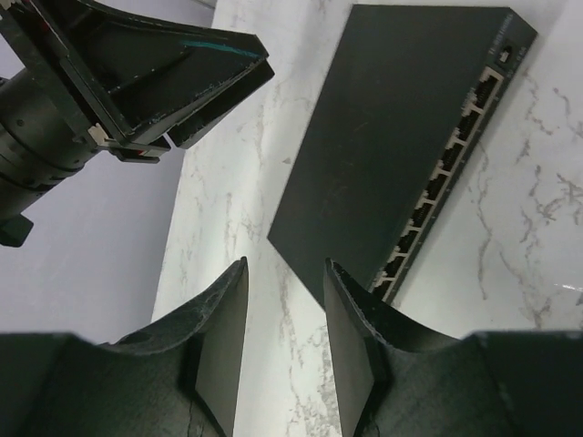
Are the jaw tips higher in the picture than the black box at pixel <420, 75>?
no
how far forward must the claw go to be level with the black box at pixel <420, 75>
about 7 centimetres
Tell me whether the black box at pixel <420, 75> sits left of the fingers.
no
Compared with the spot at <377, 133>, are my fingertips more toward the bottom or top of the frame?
bottom
